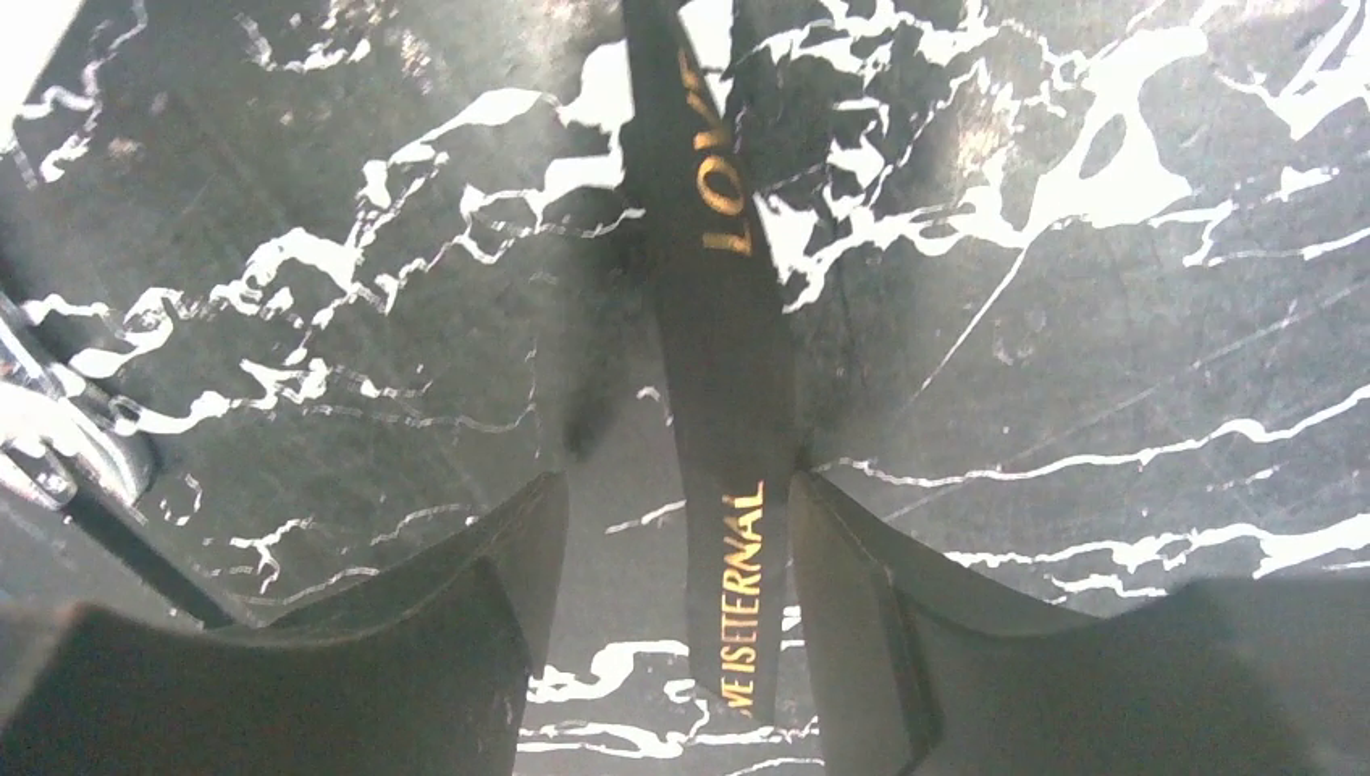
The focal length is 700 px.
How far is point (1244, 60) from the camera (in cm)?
9.4
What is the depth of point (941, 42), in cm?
9.7
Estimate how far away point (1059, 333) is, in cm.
12.3
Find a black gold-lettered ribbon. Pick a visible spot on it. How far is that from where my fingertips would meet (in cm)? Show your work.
Where the fingertips would meet: pixel (677, 485), depth ≈ 14.9 cm
Black gold-lettered ribbon: pixel (716, 290), depth ≈ 12.6 cm
Forward = object depth - fingertip depth = 12.6 - 14.9 = -2.3 cm
Right of the fingertips ≈ 0.7 cm
Down from the fingertips ≈ -3.8 cm
Straight-line distance = √(forward² + right² + down²) = √((-2.3)² + 0.7² + (-3.8)²) = 4.5 cm
